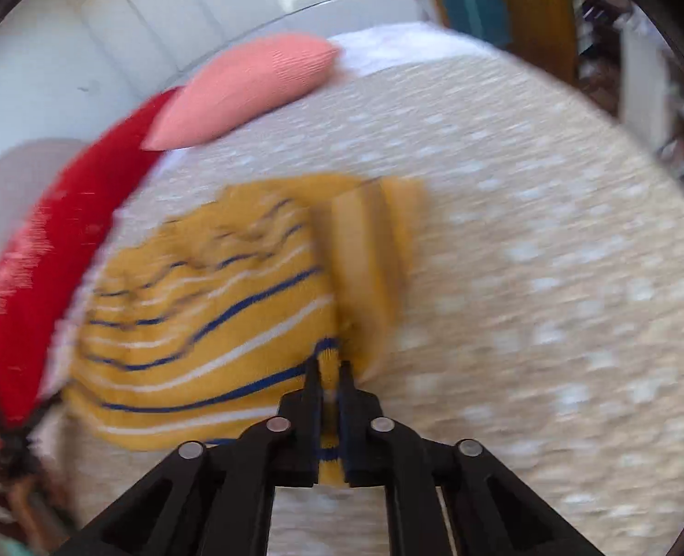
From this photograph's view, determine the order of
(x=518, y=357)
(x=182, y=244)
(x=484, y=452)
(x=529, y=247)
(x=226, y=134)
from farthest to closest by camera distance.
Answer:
(x=226, y=134) → (x=182, y=244) → (x=529, y=247) → (x=518, y=357) → (x=484, y=452)

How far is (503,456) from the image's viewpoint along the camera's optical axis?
0.093m

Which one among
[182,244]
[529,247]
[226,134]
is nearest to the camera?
[529,247]

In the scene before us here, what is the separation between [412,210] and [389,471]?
16.2 cm

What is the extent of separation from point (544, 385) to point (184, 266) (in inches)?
10.76

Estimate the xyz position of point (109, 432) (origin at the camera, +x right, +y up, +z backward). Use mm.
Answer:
(-195, -128, -150)

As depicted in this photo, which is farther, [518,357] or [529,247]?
[529,247]

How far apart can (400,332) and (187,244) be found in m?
0.219

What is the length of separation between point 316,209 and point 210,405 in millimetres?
149

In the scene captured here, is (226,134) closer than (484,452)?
No

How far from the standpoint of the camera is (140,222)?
0.373m

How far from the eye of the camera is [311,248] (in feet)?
0.548

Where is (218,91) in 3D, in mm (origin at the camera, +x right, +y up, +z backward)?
(-204, 323, -373)

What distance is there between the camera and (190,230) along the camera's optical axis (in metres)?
0.262

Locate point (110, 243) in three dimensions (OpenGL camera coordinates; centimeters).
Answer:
(-42.7, 7.1, -39.4)

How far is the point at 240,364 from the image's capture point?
0.145 metres

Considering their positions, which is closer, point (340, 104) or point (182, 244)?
point (182, 244)

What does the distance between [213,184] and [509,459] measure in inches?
15.70

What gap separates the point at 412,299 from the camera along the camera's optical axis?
15.5 cm

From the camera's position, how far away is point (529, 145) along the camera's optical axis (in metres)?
0.188

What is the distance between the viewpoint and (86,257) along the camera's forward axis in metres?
0.411

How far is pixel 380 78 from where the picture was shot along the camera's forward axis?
36.5cm

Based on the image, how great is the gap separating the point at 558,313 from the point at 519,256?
0.042 meters
